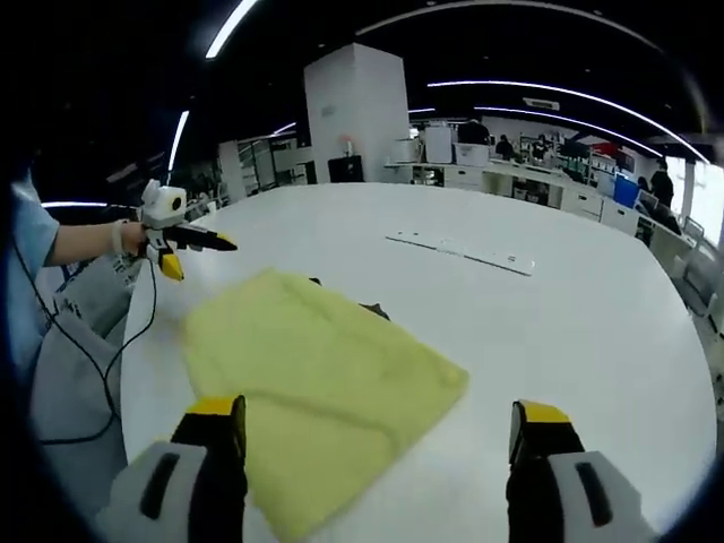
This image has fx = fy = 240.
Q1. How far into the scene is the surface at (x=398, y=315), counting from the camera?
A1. The surface at (x=398, y=315) sits about 10.8 inches away.

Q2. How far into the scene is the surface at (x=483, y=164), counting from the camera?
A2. The surface at (x=483, y=164) sits about 74.8 inches away.

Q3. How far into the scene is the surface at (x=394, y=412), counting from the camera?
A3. The surface at (x=394, y=412) sits about 6.5 inches away.

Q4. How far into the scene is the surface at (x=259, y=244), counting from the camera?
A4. The surface at (x=259, y=244) sits about 21.2 inches away.

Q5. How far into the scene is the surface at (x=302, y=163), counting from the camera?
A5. The surface at (x=302, y=163) sits about 124.0 inches away.

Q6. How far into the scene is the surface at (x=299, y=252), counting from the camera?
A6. The surface at (x=299, y=252) sits about 18.2 inches away.

